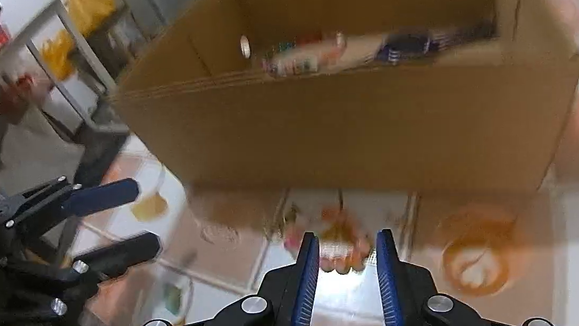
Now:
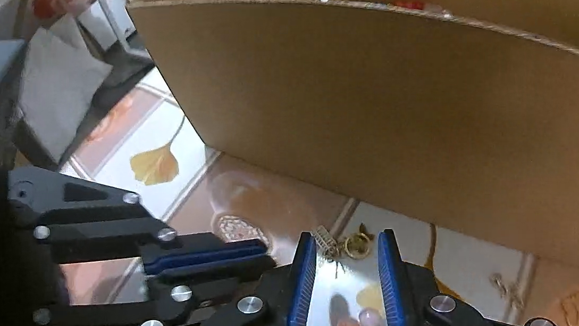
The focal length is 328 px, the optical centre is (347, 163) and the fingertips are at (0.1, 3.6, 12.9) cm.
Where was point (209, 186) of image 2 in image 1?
[191, 210]
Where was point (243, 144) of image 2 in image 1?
[210, 175]
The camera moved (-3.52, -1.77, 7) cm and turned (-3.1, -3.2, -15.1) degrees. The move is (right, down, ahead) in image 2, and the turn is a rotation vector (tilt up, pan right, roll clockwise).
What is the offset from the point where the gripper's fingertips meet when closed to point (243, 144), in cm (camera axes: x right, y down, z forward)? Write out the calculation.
In image 1: (210, 175)
Lens distortion: small
Corrected for the turn = (210, 175) rotated by (3.1, 3.2, 15.1) degrees = (234, 124)
Shift in y = 124 − 144 = -20 px
Pixels from centre = 124 − 163 = -39 px
Depth = (focal length × move down − pixels from centre × move ahead) ÷ shift = (328 × (-1.77) − (-39) × 7) ÷ (-20) = (-580.56 − (-273)) ÷ (-20) = -307.56 ÷ (-20) = 15.4 cm
Right of the camera ≈ -5.1 cm
Down from the camera ≈ -0.9 cm
From the fingertips = (right, down, depth) − fingertips = (-5.1, -0.9, 15.4) − (0.1, 3.6, 12.9) = (-5.2, -4.5, 2.5) cm
Would closing now pinch that exact spot? no
